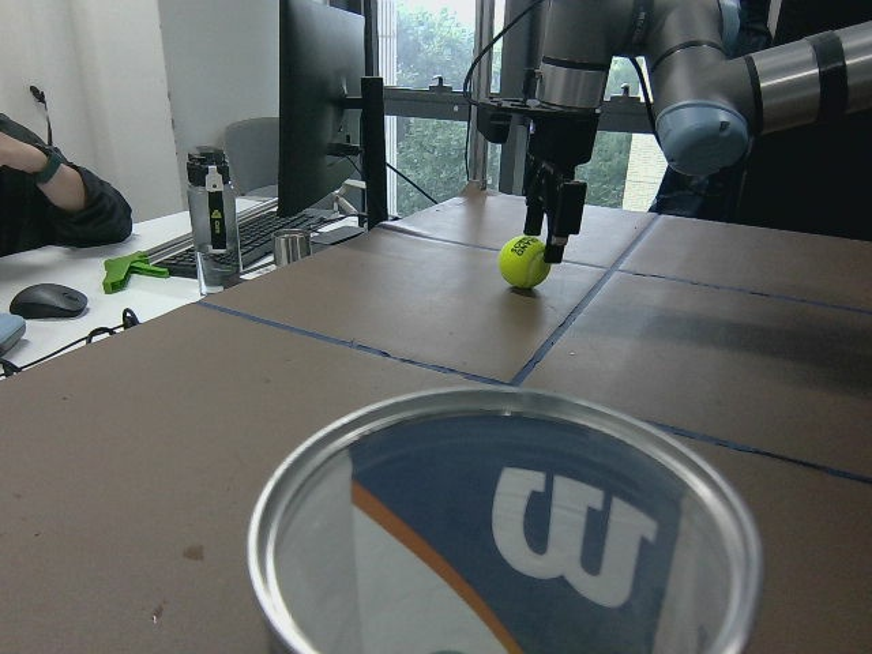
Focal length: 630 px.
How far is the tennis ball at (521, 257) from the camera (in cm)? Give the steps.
Actual size ≈ 6.5 cm
Edges: (516, 237), (530, 287)
Size in the image = √((530 - 516)² + (287 - 237)²) = 52 px
Distance from the camera = focal length × actual size / size in the image = 630 × 6.5 / 52 = 78.8 cm
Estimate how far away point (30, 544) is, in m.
0.379
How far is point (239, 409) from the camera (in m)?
0.528
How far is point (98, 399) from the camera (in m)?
0.535
